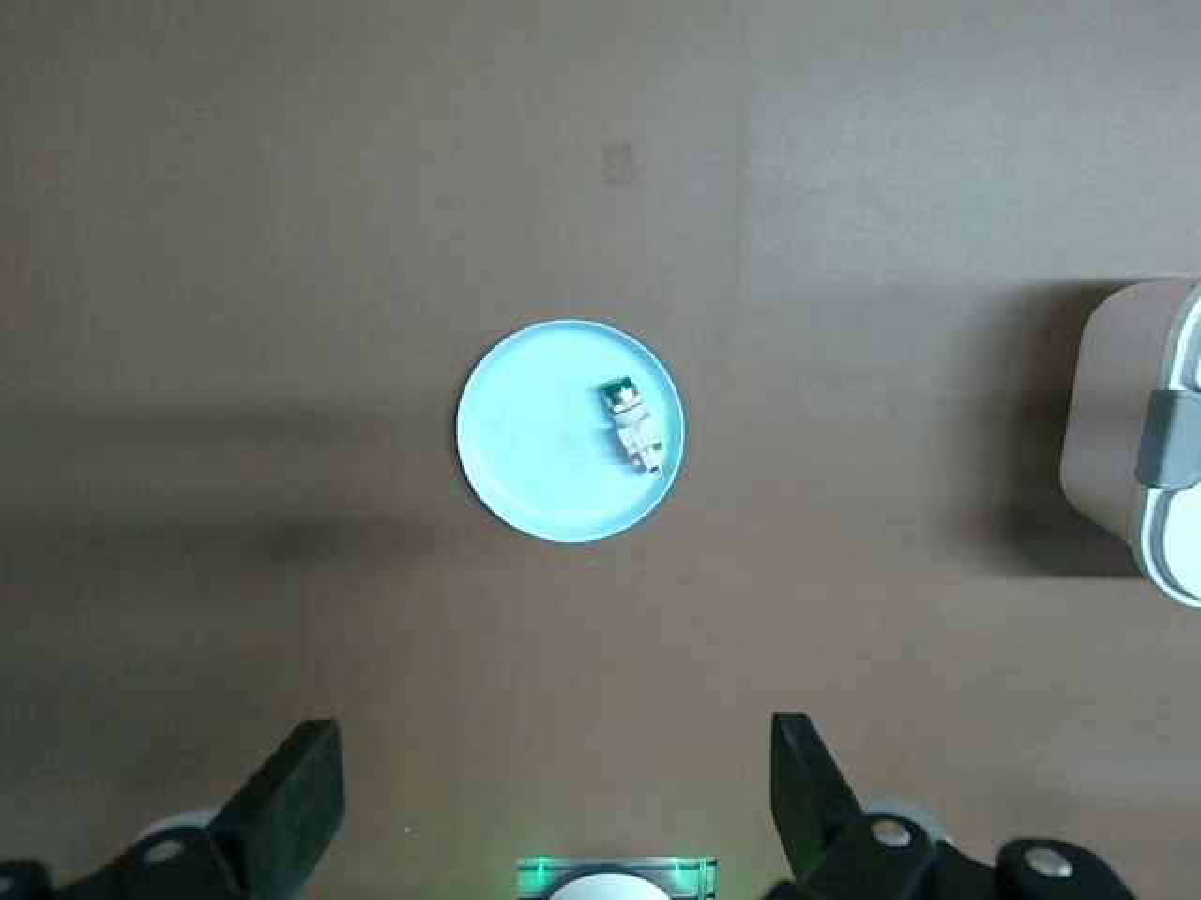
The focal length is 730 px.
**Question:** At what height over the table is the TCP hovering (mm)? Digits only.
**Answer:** 450

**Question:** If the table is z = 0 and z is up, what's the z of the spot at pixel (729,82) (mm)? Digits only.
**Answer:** 0

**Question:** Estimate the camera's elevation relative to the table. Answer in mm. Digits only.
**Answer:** 595

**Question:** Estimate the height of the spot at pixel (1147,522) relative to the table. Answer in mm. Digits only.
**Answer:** 146

